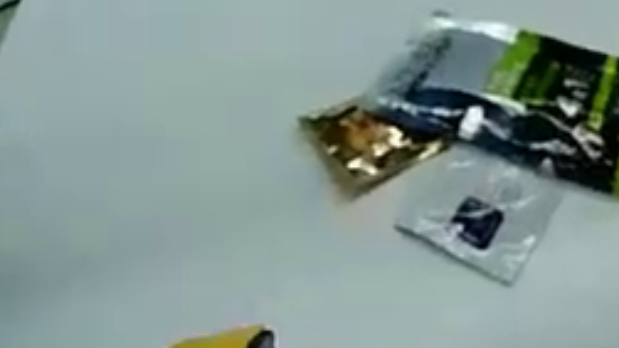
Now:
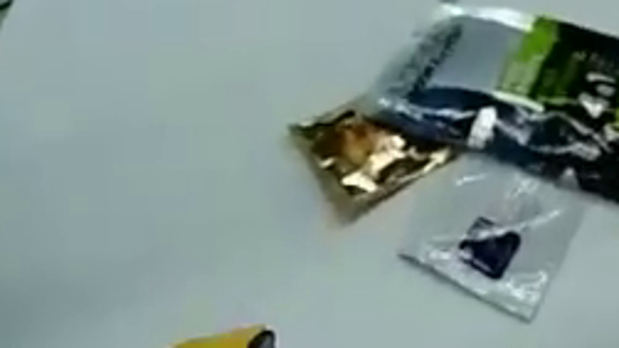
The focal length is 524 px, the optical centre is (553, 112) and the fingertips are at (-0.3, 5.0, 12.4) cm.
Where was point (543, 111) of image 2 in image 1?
[524, 109]
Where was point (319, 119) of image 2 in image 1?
[325, 113]
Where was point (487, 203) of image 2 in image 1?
[474, 185]
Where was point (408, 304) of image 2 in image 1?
[403, 273]
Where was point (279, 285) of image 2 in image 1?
[284, 259]
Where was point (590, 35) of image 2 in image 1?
[567, 48]
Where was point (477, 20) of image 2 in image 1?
[466, 33]
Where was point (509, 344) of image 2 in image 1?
[494, 305]
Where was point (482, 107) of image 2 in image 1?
[470, 106]
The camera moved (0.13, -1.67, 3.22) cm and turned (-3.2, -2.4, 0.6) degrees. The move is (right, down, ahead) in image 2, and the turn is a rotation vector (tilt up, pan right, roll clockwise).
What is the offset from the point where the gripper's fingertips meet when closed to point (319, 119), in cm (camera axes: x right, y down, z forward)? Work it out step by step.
Match in image 1: (325, 113)
Lens distortion: noticeable, but triangulation still works here
With the camera's turn undone = (325, 113) rotated by (3.2, 2.4, -0.6) degrees = (350, 86)
Shift in y = 86 − 119 = -33 px
Pixels from centre = 86 − 112 = -26 px
Depth = (focal length × move down − pixels from centre × move ahead) / shift = (524 × (-1.67) − (-26) × 3.22) / (-33) = (-875.08 − (-83.72)) / (-33) = -791.36 / (-33) = 24.0 cm
Right of the camera ≈ -11.6 cm
Down from the camera ≈ 0.4 cm
Offset = (right, down, depth) − fingertips = (-11.6, 0.4, 24.0) − (-0.3, 5.0, 12.4) = (-11.3, -4.6, 11.6) cm
Between the fingers? no
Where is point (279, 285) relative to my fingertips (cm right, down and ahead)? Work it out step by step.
Match in image 1: (284, 259)
Lens distortion: too large to triangulate
Estimated depth ≈ 18.6 cm
Right of the camera ≈ -11.3 cm
Down from the camera ≈ 7.1 cm
Offset = (right, down, depth) − fingertips = (-11.3, 7.1, 18.6) − (-0.3, 5.0, 12.4) = (-11.0, 2.1, 6.2) cm
Between the fingers? no
